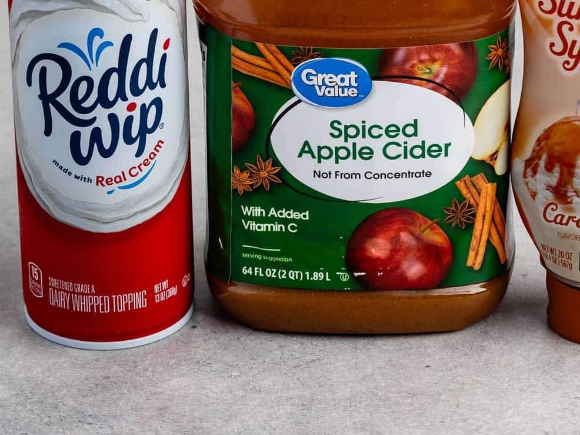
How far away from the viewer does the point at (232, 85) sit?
31.5 inches.
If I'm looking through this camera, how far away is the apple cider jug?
31.0 inches.
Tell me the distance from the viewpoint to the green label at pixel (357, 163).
31.5 inches.
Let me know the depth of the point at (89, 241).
31.4 inches.
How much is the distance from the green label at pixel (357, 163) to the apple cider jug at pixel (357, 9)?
2.3 inches.
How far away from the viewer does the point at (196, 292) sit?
33.9 inches.
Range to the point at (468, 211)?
31.9 inches.
